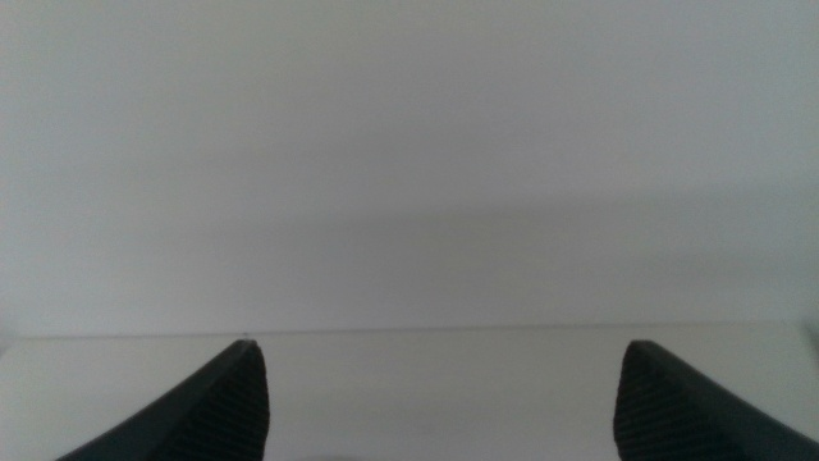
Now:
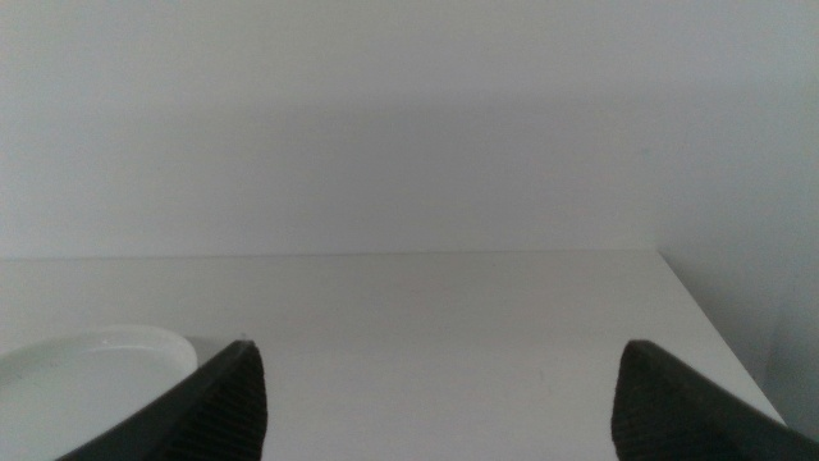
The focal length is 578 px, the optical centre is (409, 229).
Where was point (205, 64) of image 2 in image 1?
[324, 198]
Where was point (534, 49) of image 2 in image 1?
[667, 157]
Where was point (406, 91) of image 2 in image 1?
[526, 204]
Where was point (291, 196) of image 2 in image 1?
[415, 296]
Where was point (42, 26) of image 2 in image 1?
[166, 177]
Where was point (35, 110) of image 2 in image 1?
[171, 242]
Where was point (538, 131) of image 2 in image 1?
[669, 229]
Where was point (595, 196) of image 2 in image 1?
[731, 281]
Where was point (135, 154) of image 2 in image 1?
[267, 271]
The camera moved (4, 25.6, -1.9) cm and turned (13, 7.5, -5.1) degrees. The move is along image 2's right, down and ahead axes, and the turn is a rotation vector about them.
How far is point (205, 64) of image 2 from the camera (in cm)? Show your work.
Match in image 1: (324, 198)
Lens distortion: small
Corrected for the turn = (324, 198) rotated by (-13, -7.5, 5.1) degrees = (240, 320)
Disparity in y = 320 - 64 = 256 px
Pixels from centre = 320 - 229 = 91 px
Depth = (focal length · move down - pixels from centre · move ahead) / disparity = (578 · 25.6 - 91 · (-1.9)) / 256 = (14796.8 - (-172.9)) / 256 = 14969.7 / 256 = 58.5 cm
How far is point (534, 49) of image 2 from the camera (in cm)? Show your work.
Match in image 1: (667, 157)
Lens distortion: small
Corrected for the turn = (667, 157) rotated by (-13, -7.5, 5.1) degrees = (580, 308)
Disparity in y = 308 - 49 = 259 px
Pixels from centre = 308 - 229 = 79 px
Depth = (focal length · move down - pixels from centre · move ahead) / disparity = (578 · 25.6 - 79 · (-1.9)) / 259 = (14796.8 - (-150.1)) / 259 = 14946.9 / 259 = 57.7 cm
